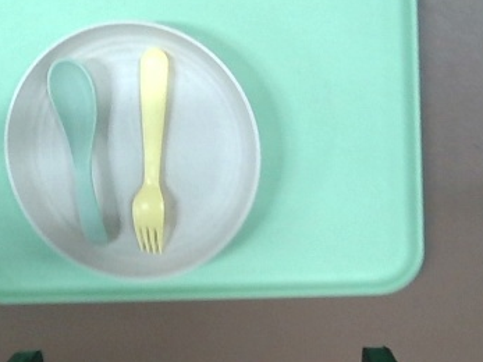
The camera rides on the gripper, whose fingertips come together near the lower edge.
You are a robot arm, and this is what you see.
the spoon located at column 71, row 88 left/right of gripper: left
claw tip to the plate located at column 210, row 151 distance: 26.1 cm
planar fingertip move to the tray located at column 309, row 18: right 6.4 cm, up 13.6 cm
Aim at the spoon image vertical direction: up
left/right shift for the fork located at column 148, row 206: left 5.8 cm
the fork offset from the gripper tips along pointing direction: 25.7 cm
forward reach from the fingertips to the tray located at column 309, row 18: 24.9 cm
